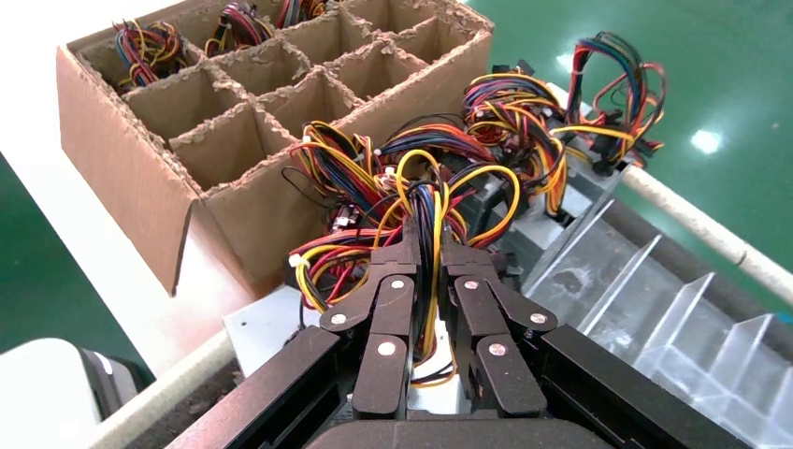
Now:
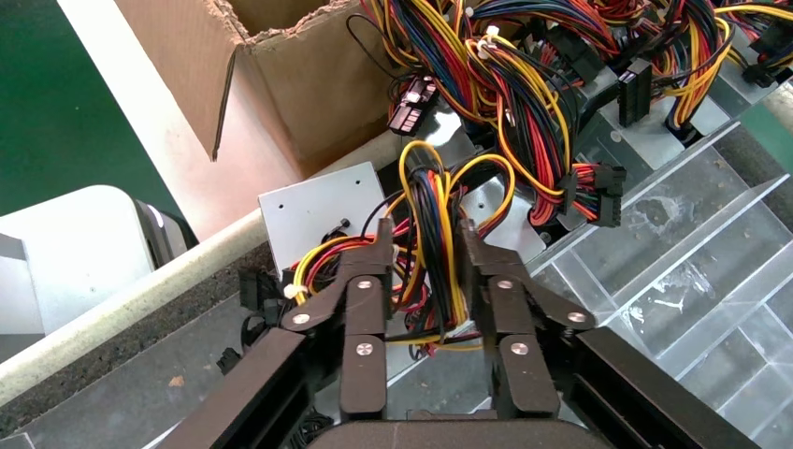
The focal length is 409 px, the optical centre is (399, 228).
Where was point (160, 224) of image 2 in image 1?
[108, 371]
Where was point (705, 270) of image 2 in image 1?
[623, 325]
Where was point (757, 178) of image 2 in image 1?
[643, 240]
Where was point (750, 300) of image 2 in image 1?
[661, 344]
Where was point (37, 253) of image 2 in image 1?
out of view
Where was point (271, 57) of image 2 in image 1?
[222, 205]
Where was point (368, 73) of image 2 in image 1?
[304, 206]
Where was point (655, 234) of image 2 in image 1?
[574, 300]
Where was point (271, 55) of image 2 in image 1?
[222, 204]
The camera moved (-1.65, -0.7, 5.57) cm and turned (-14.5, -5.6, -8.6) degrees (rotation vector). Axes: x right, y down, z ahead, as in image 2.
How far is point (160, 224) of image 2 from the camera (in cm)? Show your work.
Match in image 1: (108, 371)
Lens distortion: small
With the camera's turn undone = (108, 371) rotated by (14.5, 5.6, 8.6) degrees = (166, 220)
Shift in x = 166 − 160 = 6 px, too small to triangulate
Depth ≈ 108.7 cm
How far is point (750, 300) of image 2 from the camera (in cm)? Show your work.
Match in image 1: (661, 344)
Lens distortion: small
With the camera's turn undone = (661, 344) rotated by (14.5, 5.6, 8.6) degrees = (692, 283)
Shift in x = 692 − 750 = -58 px
Pixels from centre = 692 − 399 = 293 px
Depth = (focal length × move right − pixels from centre × move ahead) ÷ shift = (409 × (-1.65) − 293 × 5.57) ÷ (-58) = (-674.85 − 1632.01) ÷ (-58) = -2306.86 ÷ (-58) = 39.8 cm
